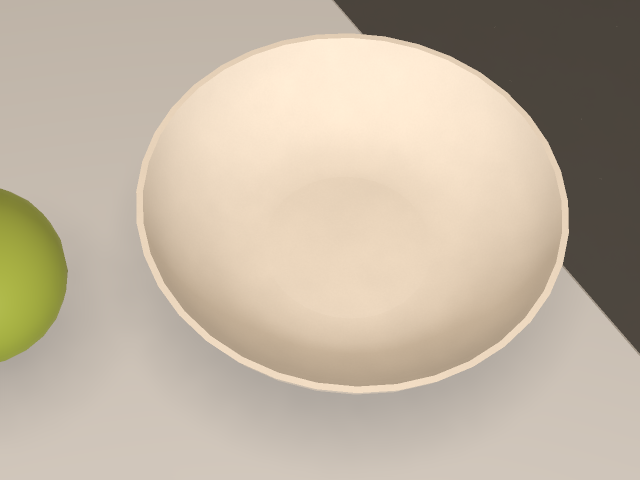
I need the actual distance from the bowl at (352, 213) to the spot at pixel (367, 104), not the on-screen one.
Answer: ~0.059 metres
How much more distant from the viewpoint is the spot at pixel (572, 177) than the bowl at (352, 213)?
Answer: ~1.124 metres
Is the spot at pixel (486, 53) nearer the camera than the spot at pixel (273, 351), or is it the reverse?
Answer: the spot at pixel (273, 351)
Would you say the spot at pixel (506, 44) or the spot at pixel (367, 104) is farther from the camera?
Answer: the spot at pixel (506, 44)
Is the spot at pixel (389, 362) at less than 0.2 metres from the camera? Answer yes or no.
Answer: no
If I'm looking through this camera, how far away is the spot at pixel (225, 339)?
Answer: ~0.552 metres
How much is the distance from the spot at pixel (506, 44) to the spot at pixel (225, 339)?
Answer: ~1.393 metres
